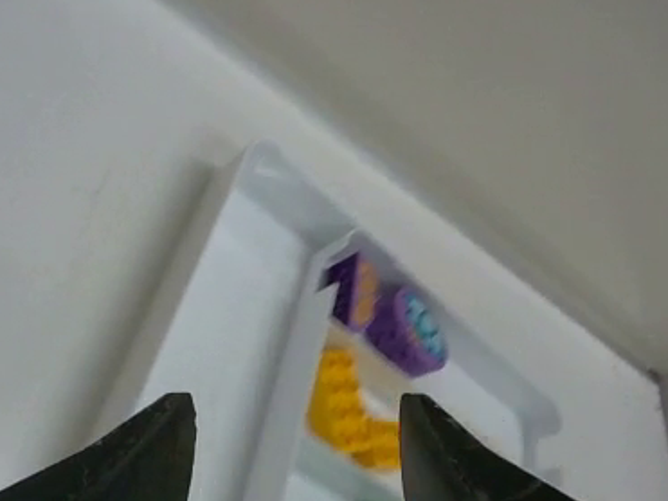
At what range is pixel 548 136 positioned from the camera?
601 mm

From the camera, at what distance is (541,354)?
2.230 ft

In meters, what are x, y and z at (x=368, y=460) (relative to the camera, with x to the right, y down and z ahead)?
(0.021, 0.130, 0.425)

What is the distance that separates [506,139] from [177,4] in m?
0.28

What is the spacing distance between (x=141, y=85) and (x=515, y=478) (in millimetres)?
412

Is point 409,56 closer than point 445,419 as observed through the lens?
No

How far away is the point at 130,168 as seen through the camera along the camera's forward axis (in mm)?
420

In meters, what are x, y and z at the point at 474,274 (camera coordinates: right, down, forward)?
(0.129, 0.023, 0.651)

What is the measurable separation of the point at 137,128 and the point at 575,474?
48.5 centimetres

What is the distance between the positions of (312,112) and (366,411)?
257mm

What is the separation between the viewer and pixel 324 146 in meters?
0.57

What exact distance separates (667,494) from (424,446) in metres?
0.78

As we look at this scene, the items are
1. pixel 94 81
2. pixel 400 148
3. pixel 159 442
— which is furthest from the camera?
pixel 400 148

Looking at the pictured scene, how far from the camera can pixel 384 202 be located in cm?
59.3

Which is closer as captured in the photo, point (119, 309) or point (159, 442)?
point (159, 442)

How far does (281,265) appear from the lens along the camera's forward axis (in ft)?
1.54

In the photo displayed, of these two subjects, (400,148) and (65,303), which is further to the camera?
(400,148)

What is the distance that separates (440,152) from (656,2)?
19.8cm

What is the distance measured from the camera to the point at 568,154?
615 mm

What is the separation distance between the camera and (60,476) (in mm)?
94

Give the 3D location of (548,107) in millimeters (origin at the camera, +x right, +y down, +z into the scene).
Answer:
(172, -113, 579)

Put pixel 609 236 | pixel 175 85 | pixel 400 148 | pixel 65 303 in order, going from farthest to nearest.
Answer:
pixel 609 236 → pixel 400 148 → pixel 175 85 → pixel 65 303

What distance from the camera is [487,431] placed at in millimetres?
557
